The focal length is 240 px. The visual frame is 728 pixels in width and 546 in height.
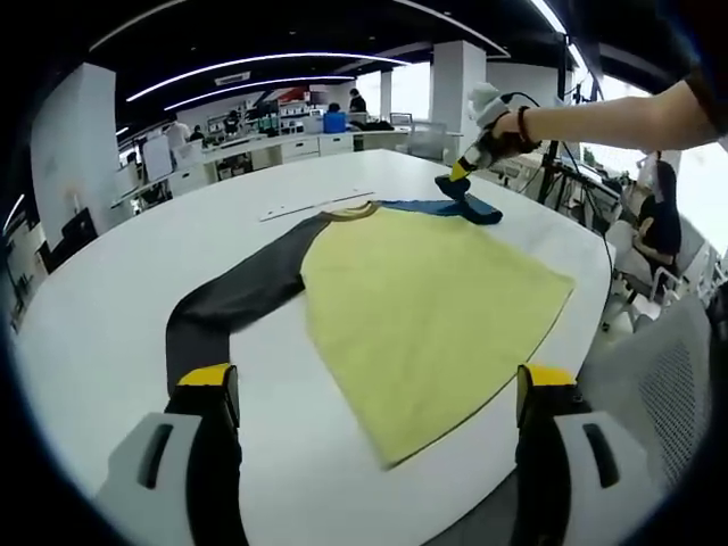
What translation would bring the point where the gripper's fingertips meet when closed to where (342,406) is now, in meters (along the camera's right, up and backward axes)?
(-0.024, -0.067, -0.052)

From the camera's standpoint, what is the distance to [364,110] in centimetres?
414.7

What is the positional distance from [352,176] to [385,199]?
24.0cm

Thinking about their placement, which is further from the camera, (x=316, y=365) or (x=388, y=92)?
(x=388, y=92)

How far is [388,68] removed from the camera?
5030mm

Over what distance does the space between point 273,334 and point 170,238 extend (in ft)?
1.544

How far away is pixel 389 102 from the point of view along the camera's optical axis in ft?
17.860

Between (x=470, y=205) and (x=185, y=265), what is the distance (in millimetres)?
588

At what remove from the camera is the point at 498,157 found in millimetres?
340

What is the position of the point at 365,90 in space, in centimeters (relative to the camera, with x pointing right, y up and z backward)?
(-27.7, 527.0, -575.2)

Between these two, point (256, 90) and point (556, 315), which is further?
point (256, 90)

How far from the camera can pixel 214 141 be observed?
3.792m

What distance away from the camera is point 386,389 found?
189 millimetres

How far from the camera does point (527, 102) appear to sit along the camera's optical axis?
10.367 feet

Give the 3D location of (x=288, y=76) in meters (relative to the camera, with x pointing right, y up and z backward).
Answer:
(-2.424, 5.329, -4.819)

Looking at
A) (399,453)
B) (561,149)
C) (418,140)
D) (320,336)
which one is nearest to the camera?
(399,453)

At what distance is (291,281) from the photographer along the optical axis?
29.8 centimetres

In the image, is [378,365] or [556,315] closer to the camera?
[378,365]

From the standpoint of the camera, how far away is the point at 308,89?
5.247 metres

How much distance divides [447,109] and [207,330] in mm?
4949

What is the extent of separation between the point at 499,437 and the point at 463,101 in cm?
479.8

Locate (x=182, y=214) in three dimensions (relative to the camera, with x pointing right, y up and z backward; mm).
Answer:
(-600, 165, -558)

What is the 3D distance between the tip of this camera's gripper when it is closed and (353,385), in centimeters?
8.8

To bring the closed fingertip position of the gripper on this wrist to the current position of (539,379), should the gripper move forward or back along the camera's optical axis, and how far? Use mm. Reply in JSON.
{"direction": "back", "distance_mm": 50}

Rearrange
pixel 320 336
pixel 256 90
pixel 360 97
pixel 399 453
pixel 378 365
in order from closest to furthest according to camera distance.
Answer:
pixel 399 453, pixel 378 365, pixel 320 336, pixel 360 97, pixel 256 90

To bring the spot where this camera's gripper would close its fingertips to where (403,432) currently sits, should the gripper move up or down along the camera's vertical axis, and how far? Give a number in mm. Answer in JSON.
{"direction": "down", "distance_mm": 80}

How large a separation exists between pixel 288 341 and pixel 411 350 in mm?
125
